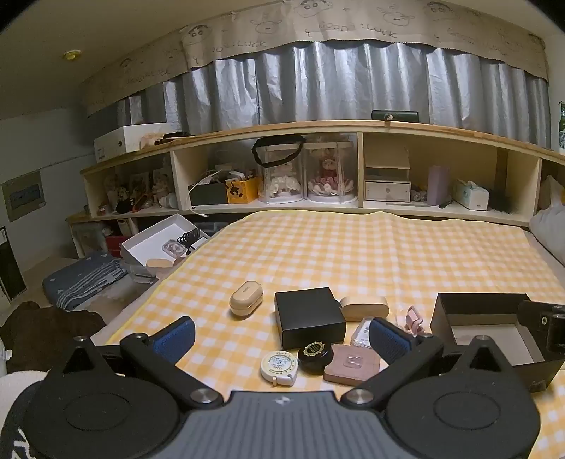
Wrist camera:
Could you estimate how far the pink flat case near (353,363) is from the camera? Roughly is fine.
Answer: 13 inches
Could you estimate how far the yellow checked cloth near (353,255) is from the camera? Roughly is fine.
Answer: 24 inches
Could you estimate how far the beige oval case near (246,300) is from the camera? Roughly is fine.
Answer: 18 inches
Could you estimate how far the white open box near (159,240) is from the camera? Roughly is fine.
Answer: 35 inches
